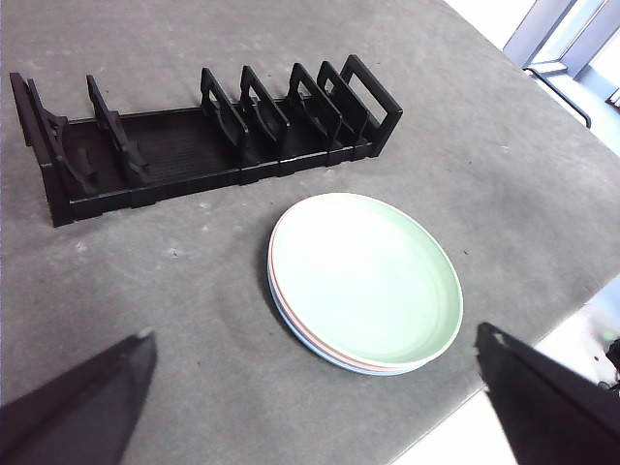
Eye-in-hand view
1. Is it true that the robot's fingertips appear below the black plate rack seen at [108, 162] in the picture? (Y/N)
Y.
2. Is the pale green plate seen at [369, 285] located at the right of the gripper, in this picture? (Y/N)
Y
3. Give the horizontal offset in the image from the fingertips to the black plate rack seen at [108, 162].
21 cm left.
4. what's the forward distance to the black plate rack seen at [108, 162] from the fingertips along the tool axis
About 34 cm, forward only.
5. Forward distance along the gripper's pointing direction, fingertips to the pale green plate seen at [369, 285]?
It's 32 cm.
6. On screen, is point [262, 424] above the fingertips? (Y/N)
N.
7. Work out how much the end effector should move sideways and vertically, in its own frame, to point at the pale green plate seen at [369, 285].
You'd move 6 cm right and 15 cm down.
